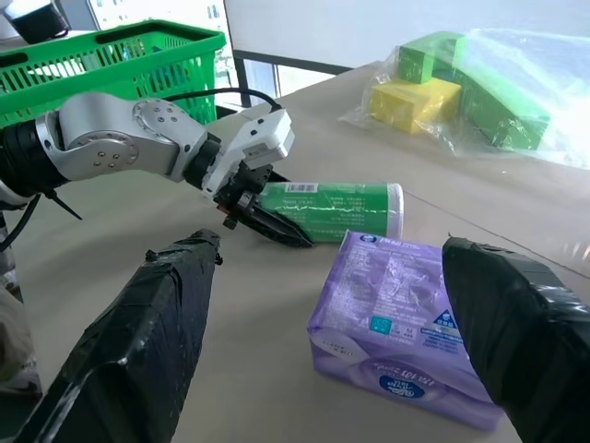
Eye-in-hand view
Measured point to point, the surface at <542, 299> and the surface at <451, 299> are 3.4 cm apart.
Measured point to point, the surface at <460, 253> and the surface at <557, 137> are 42.5 cm apart.
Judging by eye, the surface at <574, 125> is 40.6 cm from the camera.
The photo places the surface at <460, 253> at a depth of 9.0 cm.
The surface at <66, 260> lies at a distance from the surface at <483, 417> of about 38.1 cm.
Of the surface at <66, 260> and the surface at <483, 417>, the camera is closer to the surface at <483, 417>.
